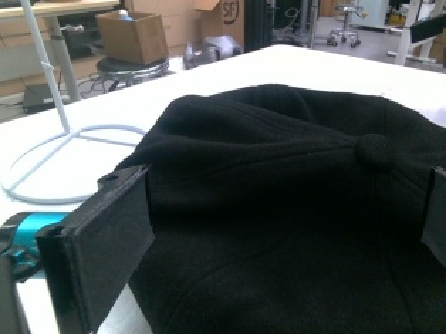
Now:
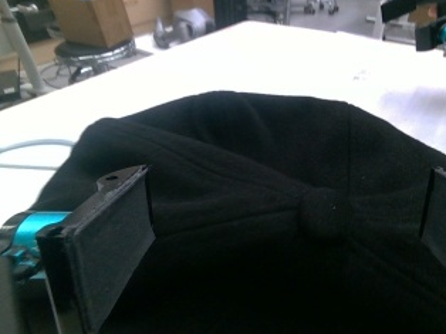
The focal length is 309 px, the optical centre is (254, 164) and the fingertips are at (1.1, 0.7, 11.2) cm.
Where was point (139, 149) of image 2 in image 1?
[223, 113]
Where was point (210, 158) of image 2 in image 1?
[278, 122]
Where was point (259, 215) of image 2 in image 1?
[325, 150]
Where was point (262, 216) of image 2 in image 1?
[328, 151]
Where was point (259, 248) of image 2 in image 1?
[324, 176]
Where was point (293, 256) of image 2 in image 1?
[350, 183]
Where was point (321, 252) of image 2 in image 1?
[372, 180]
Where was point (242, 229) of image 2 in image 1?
[313, 159]
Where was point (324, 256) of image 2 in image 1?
[374, 184]
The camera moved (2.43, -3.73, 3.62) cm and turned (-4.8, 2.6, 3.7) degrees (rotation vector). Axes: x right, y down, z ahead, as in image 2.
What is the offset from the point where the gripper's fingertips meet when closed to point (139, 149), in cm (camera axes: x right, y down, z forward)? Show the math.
Match in image 1: (223, 113)
Lens distortion: small
Without the rotation = (223, 113) rotated by (4.8, -2.6, -3.7) degrees = (204, 88)
Disparity in x = 204 - 139 = 65 px
Pixels from centre = 204 - 254 = -50 px
Depth = (focal length * move right - pixels from centre * move ahead) / disparity = (309 * 2.43 - (-50) * 3.62) / 65 = (750.87 - (-181)) / 65 = 931.87 / 65 = 14.3 cm
Right of the camera = (x - centre x) * depth / focal length = (139 - 254) * 14.3 / 309 = -5.3 cm
Down from the camera = (y - centre y) * depth / focal length = (149 - 164) * 14.3 / 309 = -0.7 cm
Offset = (right, down, depth) - fingertips = (-5.3, -0.7, 14.3) - (1.1, 0.7, 11.2) = (-6.4, -1.4, 3.1) cm
Is that point where the fingertips would close? no
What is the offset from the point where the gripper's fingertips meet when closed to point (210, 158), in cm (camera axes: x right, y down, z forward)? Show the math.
Match in image 1: (278, 122)
Lens distortion: small
Without the rotation = (278, 122) rotated by (4.8, -2.6, -3.7) degrees = (261, 94)
Disparity in y = 94 - 158 = -64 px
Pixels from centre = 94 - 164 = -70 px
Depth = (focal length * move down - pixels from centre * move ahead) / disparity = (309 * (-3.73) - (-70) * 3.62) / (-64) = (-1152.57 - (-253.4)) / (-64) = -899.17 / (-64) = 14.0 cm
Right of the camera = (x - centre x) * depth / focal length = (210 - 254) * 14.0 / 309 = -2.0 cm
Down from the camera = (y - centre y) * depth / focal length = (158 - 164) * 14.0 / 309 = -0.3 cm
Offset = (right, down, depth) - fingertips = (-2.0, -0.3, 14.0) - (1.1, 0.7, 11.2) = (-3.1, -1.0, 2.8) cm
Is that point where the fingertips would close? no
